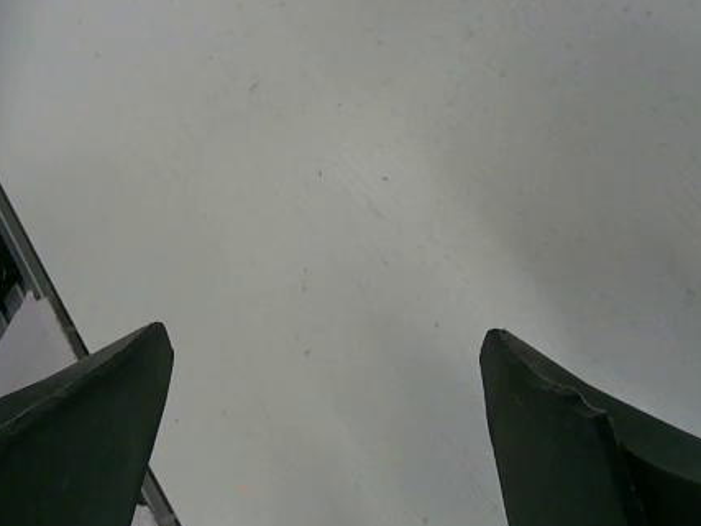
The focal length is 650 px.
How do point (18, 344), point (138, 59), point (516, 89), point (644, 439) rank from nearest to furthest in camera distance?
point (644, 439), point (516, 89), point (138, 59), point (18, 344)

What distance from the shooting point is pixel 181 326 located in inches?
14.50

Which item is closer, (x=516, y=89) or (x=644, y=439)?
(x=644, y=439)

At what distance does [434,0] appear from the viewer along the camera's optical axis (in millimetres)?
291

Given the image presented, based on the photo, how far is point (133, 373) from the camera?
123mm

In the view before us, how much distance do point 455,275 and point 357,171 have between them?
71mm

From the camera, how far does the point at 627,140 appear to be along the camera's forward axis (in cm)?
24.3

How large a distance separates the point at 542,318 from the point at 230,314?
168 mm

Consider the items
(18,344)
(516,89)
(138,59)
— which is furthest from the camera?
(18,344)

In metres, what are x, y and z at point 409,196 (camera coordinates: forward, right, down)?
(0.293, 0.027, -0.030)

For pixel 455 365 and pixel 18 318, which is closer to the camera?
pixel 455 365

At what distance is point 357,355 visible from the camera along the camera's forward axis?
30.4 centimetres

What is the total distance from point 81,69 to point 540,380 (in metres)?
0.41

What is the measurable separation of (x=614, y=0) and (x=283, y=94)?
164 mm

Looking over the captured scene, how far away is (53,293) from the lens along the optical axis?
1.445 feet

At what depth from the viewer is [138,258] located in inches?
15.40

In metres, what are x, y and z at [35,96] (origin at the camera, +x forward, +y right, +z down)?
(0.460, -0.226, -0.120)

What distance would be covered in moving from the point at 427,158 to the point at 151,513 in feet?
0.86

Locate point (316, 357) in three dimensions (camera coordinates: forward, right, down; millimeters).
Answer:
(317, -17, 46)

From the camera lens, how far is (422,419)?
284mm

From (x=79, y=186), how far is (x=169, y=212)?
9.2 centimetres

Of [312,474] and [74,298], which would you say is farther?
[74,298]

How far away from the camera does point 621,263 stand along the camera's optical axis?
243mm
